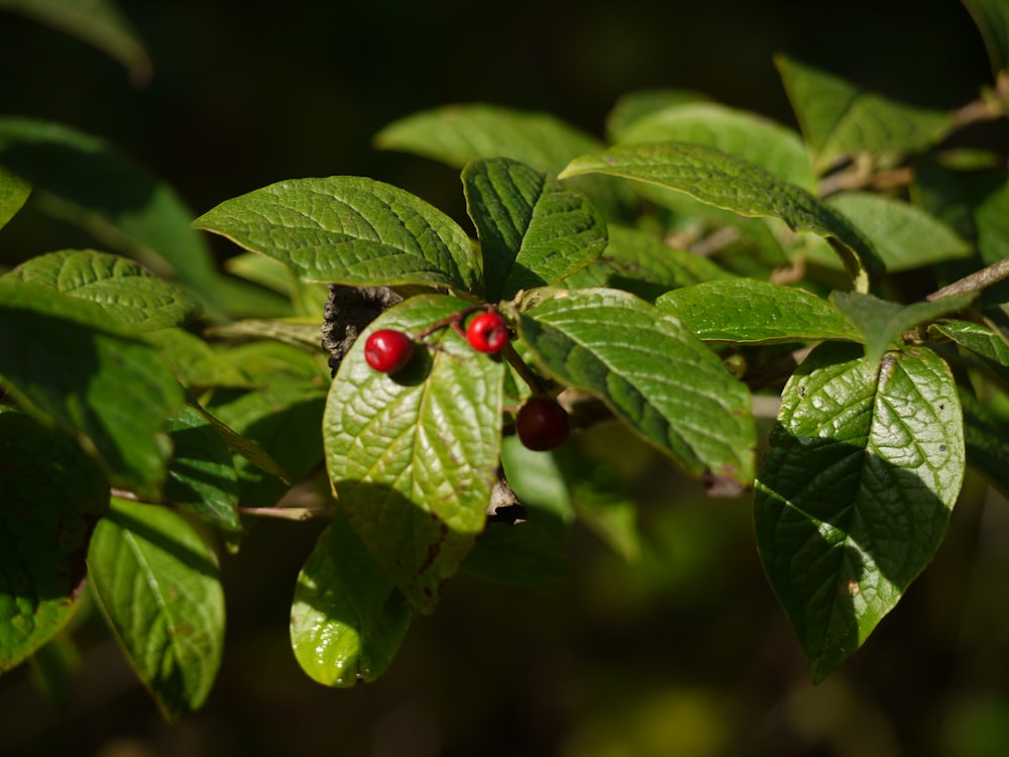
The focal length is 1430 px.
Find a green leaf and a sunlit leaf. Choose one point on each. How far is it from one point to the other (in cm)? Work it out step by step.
Green leaf: pixel (857, 492), depth ≈ 25.2 cm
Sunlit leaf: pixel (417, 447), depth ≈ 22.8 cm
Difference in the image plane ≈ 7.7 cm
Depth difference = 25.2 - 22.8 = 2.4 cm
Total distance = √(difference in the image plane² + depth difference²) = √(7.7² + 2.4²) = 8.1 cm
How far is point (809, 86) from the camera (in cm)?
37.0
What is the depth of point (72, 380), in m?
0.21
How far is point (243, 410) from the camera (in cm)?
29.8
